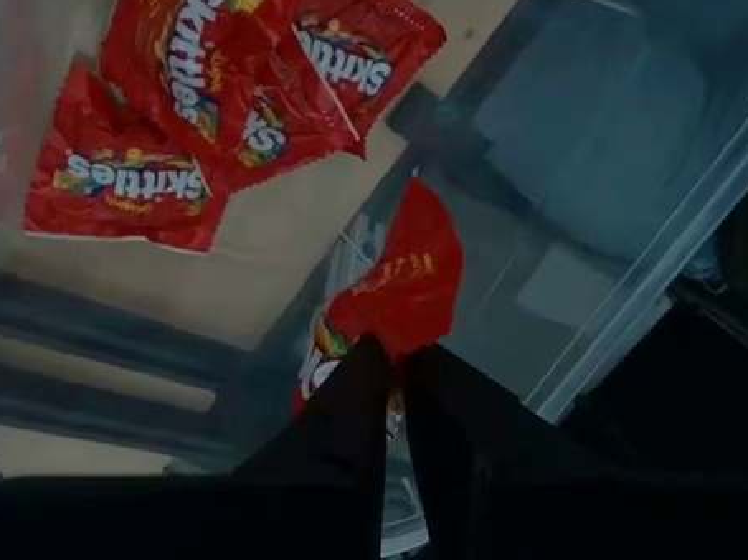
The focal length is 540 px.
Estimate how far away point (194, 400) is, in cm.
30.3
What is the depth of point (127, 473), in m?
0.31
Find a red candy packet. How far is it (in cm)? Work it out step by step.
Pixel: (119, 187)
Opposite edges: (43, 144), (224, 204)
Apparent size = √((224 - 43)² + (204 - 144)²) = 191 px
Real size ≈ 7.7 cm
Distance from the camera = focal length × real size / apparent size = 540 × 7.7 / 191 = 21.8 cm
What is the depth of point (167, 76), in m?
0.18
